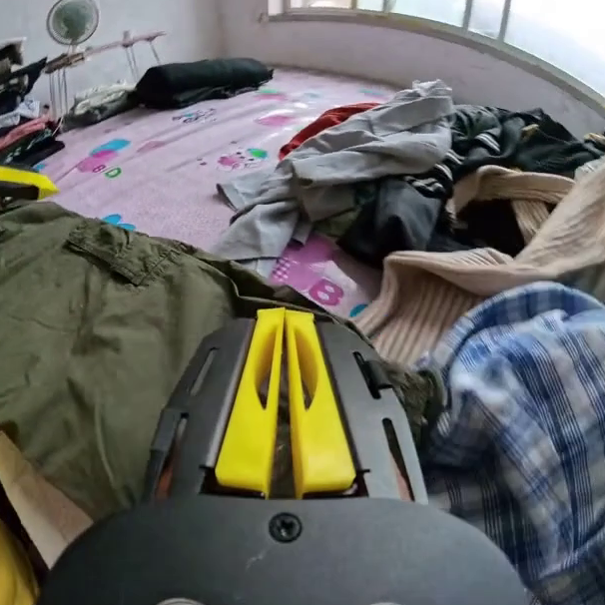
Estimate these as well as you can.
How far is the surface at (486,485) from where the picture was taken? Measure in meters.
It's roughly 0.148 m from the lens.

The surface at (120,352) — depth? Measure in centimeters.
Somewhere near 24.1 cm.

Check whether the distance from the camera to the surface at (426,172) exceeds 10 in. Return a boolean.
True

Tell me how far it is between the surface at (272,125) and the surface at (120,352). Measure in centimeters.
That's roughly 79.1 cm.

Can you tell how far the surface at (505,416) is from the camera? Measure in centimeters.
Close to 14.2 cm.

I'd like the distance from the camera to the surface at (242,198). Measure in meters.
Its depth is about 0.470 m.

